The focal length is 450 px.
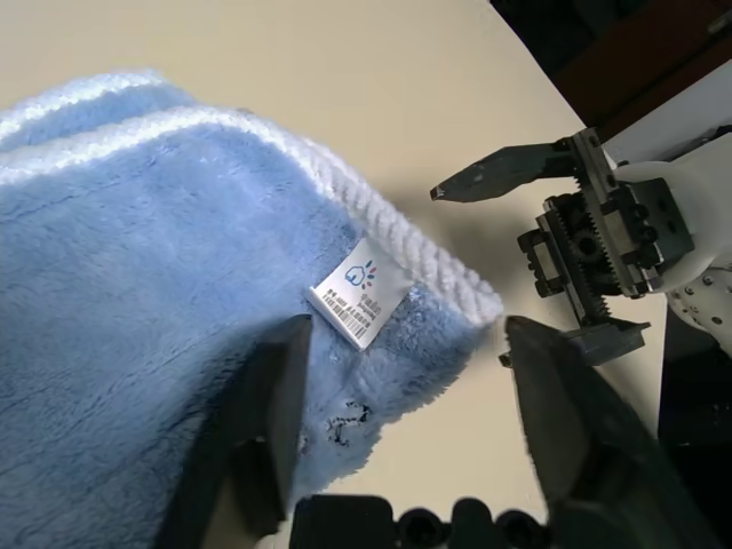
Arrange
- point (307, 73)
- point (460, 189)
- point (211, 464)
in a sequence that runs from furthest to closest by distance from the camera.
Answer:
1. point (307, 73)
2. point (460, 189)
3. point (211, 464)

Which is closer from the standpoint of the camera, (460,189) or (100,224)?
(100,224)

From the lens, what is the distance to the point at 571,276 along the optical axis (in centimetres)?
22.8

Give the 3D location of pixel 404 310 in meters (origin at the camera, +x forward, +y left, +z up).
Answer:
(0.138, -0.012, -0.009)

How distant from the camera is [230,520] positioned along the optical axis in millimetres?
72

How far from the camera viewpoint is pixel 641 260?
204mm

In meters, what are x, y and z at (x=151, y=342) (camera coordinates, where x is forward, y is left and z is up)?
(0.115, 0.055, -0.016)

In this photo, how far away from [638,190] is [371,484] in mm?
177

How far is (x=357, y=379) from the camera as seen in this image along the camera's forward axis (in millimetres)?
133

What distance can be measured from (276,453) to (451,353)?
67 millimetres

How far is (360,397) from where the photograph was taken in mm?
131

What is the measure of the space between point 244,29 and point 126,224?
184 mm

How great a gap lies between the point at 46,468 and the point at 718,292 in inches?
13.16

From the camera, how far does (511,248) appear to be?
32.2cm

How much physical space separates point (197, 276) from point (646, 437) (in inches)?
4.48

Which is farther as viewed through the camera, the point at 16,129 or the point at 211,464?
the point at 16,129

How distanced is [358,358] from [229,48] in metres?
0.20

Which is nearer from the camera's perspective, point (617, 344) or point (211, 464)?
point (211, 464)

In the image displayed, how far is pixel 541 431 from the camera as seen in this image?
0.10 m

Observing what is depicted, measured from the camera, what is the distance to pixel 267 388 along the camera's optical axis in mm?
88

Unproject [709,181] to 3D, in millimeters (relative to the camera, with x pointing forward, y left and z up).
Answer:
(215, -166, 48)

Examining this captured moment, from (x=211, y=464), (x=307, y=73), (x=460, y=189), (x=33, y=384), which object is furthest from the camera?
(x=307, y=73)

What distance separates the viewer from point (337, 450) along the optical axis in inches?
4.93
